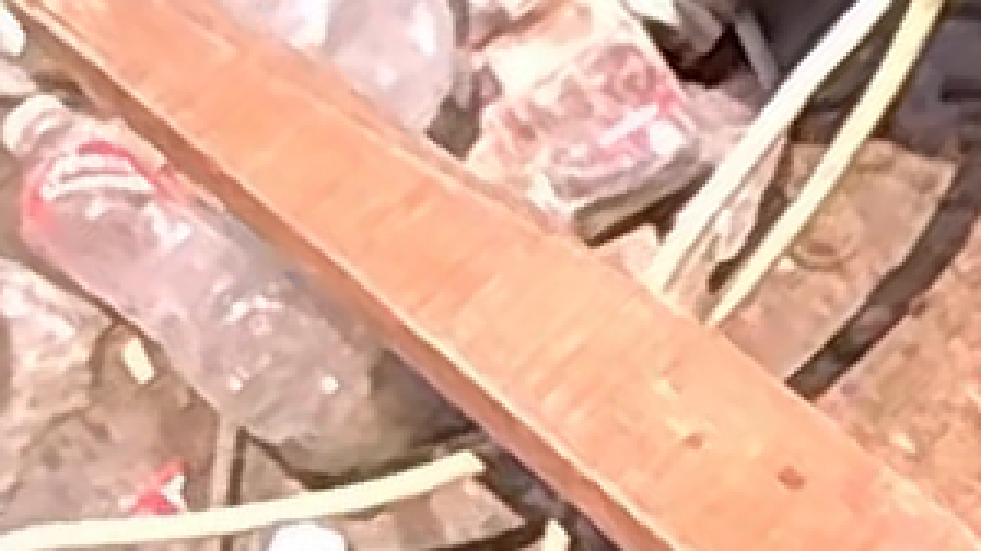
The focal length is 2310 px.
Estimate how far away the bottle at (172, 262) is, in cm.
81.2
